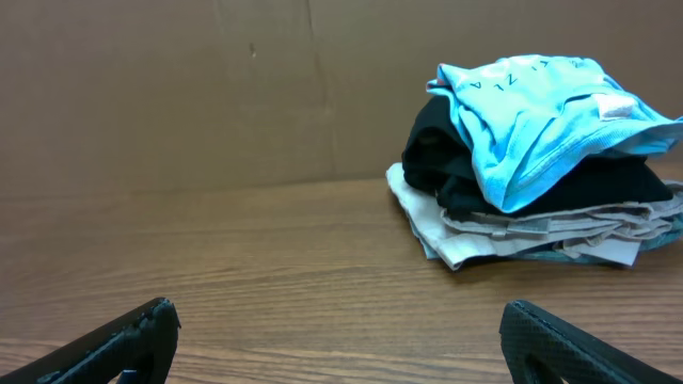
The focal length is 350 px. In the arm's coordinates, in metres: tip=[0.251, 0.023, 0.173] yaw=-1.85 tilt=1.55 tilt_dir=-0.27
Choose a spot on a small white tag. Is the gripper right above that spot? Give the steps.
Small white tag: at (615, 105)
Spot straight below the gripper: below the image
Offset right in the image ≈ 0.230 m
Offset up in the image ≈ 0.224 m
Image right, in the arm's axes = (cos(yaw), sin(yaw)) = (cos(-1.85), sin(-1.85)) = (-0.276, -0.961)
Image up, in the arm's axes = (-sin(yaw), cos(yaw)) = (0.961, -0.276)
Move = offset right × image right + offset up × image up = 0.230 × (-0.276, -0.961) + 0.224 × (0.961, -0.276) = (0.152, -0.283) m
Goal = tip + move = (0.251, 0.023) + (0.152, -0.283) = (0.403, -0.260) m
Length of the move = √(0.152² + (-0.283)²) = 0.321 m
Lined up (within 0.02 m)? 0.321 ≥ 0.02, so no
